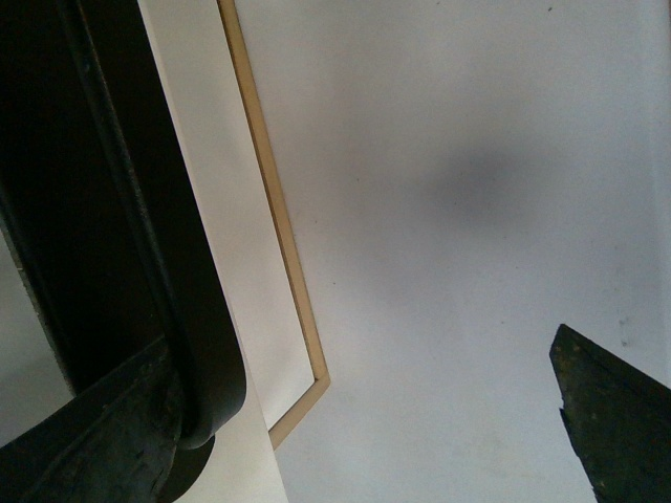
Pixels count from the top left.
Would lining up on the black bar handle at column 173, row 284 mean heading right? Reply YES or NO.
NO
